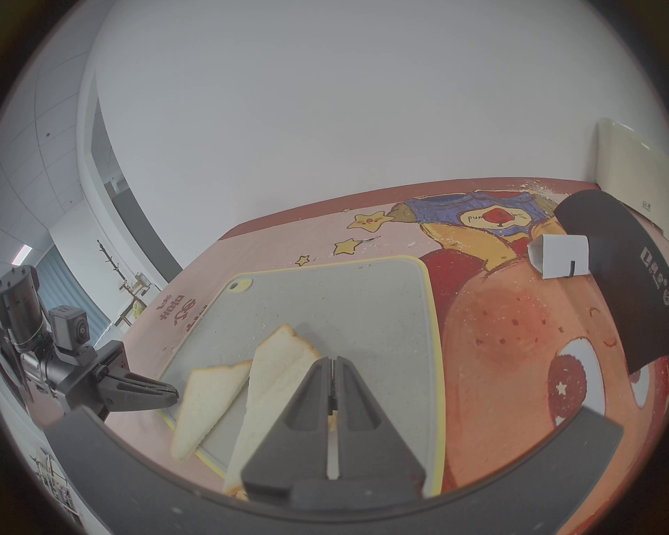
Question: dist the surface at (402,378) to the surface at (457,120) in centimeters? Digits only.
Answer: 40.9

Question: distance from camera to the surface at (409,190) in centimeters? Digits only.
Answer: 31.9

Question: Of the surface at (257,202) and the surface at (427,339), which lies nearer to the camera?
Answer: surface at (427,339)

